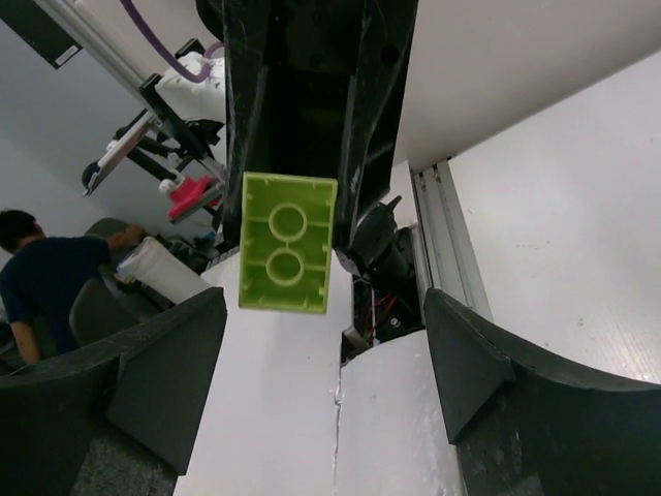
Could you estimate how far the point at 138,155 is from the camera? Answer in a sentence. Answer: That's 136.5 centimeters.
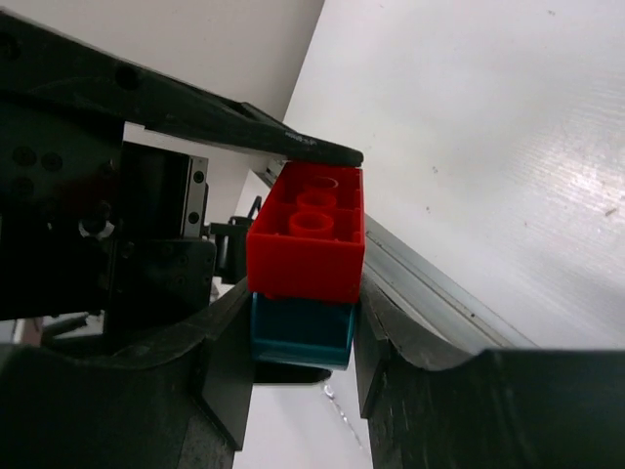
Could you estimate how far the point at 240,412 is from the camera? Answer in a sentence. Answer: That's 10.6 centimeters.
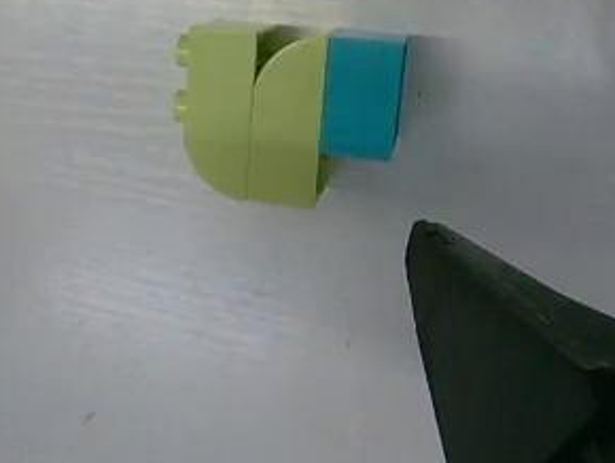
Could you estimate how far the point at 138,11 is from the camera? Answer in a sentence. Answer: That's 25.3 centimeters.
